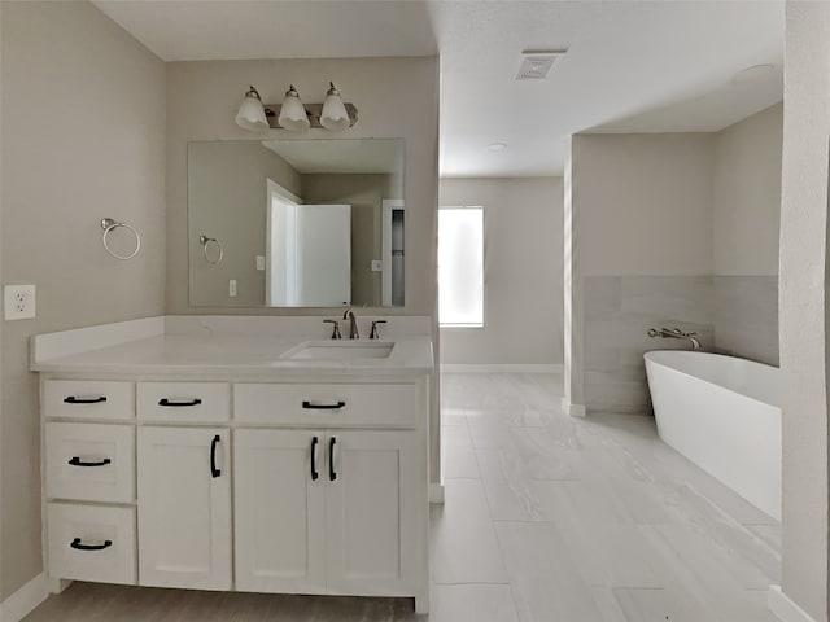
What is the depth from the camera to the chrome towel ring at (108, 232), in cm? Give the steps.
Opposite edges: (120, 221), (120, 260)
Physical size across the line of sight ≈ 16.9 cm
Apparent size = 260 - 221 = 39 px
Focal length ≈ 490 px
Distance = focal length · physical size / apparent size = 490 · 16.9 / 39 = 212.3 cm
